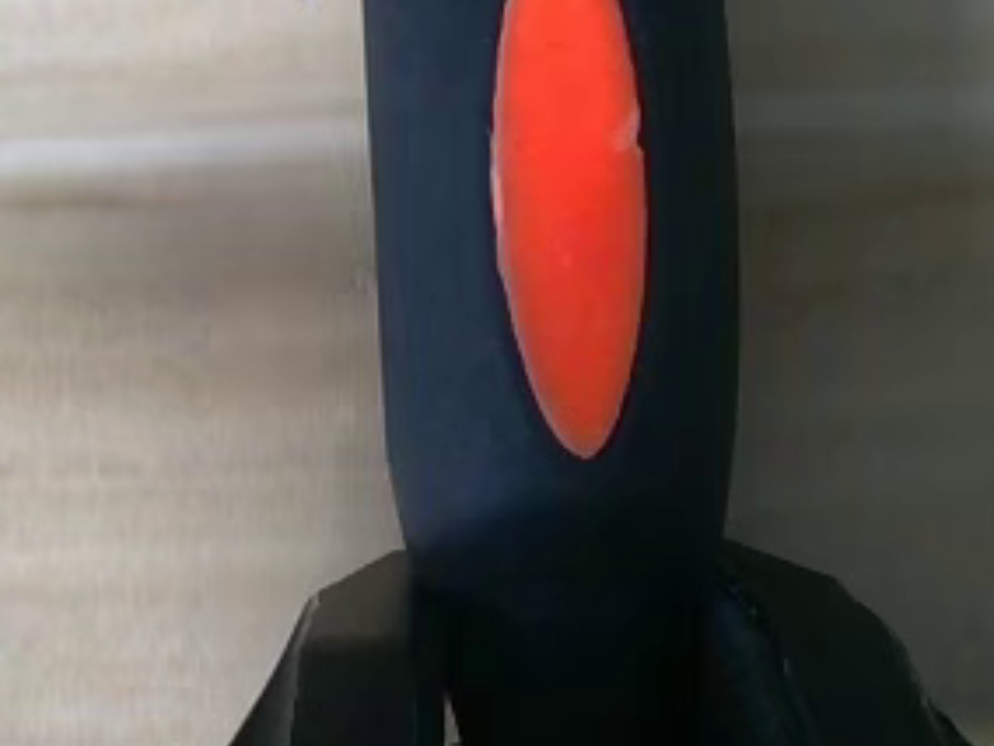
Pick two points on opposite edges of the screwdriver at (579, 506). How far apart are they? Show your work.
Real span ≈ 2.1 cm
Edge pixels: (400, 516), (722, 499)
Span in pixels = √((722 - 400)² + (516 - 499)²) = 322 px
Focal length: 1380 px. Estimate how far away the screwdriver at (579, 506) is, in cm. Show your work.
Depth = focal length × real span / span in pixels = 1380 × 2.1 / 322 = 9.0 cm
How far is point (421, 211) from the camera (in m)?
0.089
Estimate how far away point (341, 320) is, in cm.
11.4
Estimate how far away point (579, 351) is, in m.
0.085
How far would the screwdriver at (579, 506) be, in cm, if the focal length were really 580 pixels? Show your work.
Depth = focal length × real span / span in pixels = 580 × 2.1 / 322 = 3.8 cm
